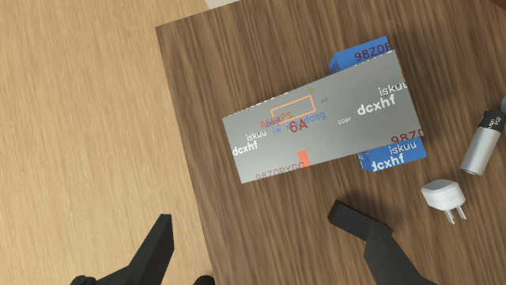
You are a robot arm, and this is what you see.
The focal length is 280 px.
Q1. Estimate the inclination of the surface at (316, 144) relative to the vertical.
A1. 71 deg

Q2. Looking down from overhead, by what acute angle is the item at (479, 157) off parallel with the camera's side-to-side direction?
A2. 67 deg

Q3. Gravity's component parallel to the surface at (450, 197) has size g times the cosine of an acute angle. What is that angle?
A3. 87 deg

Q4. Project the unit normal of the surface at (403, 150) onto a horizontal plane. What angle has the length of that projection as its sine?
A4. 0 deg

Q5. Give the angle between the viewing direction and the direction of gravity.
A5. 7 deg

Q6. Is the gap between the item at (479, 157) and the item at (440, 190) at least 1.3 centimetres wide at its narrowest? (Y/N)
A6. Y

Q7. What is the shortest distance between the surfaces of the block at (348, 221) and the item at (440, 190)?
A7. 5.0 centimetres

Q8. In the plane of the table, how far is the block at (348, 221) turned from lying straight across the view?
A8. 26 deg

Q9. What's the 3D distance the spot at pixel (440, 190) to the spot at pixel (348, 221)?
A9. 9.8 centimetres

